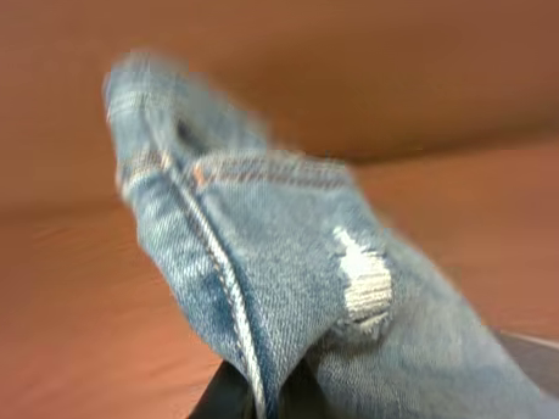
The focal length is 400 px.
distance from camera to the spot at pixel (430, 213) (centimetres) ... 54.4
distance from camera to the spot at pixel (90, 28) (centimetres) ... 31.2
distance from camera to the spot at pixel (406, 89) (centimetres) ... 46.1
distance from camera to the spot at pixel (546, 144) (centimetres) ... 56.6
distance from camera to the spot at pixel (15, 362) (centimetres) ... 52.5
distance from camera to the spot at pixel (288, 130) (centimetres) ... 49.9
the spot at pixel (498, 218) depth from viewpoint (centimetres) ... 52.8
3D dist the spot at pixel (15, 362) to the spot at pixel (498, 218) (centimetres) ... 68.2
